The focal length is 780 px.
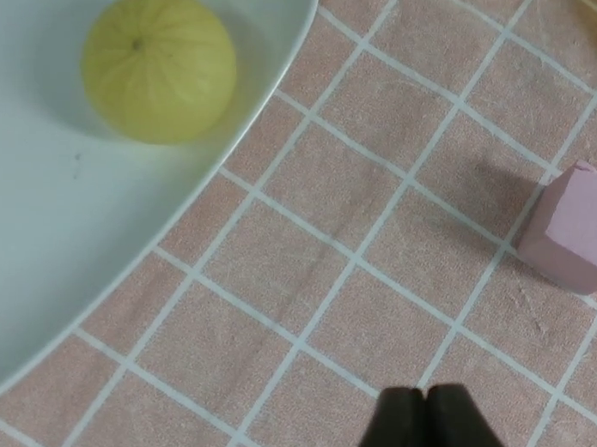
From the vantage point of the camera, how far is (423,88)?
32.6cm

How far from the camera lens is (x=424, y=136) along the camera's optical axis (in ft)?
1.052

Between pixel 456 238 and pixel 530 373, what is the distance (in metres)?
0.061

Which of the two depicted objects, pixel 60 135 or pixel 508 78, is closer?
pixel 60 135

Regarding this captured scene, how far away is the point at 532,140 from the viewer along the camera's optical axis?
32.3 centimetres

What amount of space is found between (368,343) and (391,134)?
8.7 centimetres

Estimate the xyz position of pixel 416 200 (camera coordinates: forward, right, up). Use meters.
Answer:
(0.314, 0.048, 0.010)

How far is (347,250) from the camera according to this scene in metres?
0.307

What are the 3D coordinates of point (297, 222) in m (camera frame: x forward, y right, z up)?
(0.309, 0.000, 0.000)

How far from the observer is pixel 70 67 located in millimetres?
315

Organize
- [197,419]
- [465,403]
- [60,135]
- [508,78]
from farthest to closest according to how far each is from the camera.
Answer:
[508,78] > [60,135] > [197,419] > [465,403]

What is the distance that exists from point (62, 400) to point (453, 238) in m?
0.158

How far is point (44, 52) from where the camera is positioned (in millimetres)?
316

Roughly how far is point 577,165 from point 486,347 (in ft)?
0.259

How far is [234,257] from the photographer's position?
0.998 feet

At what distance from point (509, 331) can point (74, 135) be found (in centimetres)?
18.4

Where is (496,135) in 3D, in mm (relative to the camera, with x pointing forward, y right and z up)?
(322, 83, 37)

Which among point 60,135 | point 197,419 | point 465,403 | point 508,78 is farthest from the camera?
point 508,78

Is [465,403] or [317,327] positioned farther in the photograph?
[317,327]

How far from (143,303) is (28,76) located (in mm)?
98

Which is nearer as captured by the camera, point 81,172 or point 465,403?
point 465,403

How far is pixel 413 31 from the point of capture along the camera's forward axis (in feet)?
1.092

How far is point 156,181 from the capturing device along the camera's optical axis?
303mm
